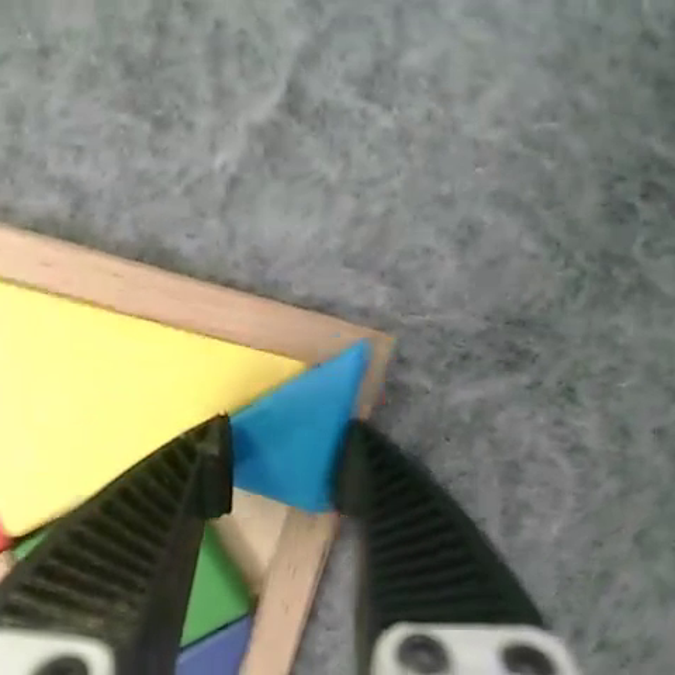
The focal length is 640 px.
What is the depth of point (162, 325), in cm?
12.5
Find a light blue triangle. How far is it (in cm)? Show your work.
Pixel: (301, 419)
Edges: (250, 405), (348, 428)
Size in pixels = √((348 - 250)² + (428 - 405)²) = 101 px
Real size ≈ 2.0 cm
Distance from the camera = focal length · real size / size in pixels = 640 · 2.0 / 101 = 12.7 cm
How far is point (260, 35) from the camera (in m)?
0.12
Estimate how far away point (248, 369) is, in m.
0.13
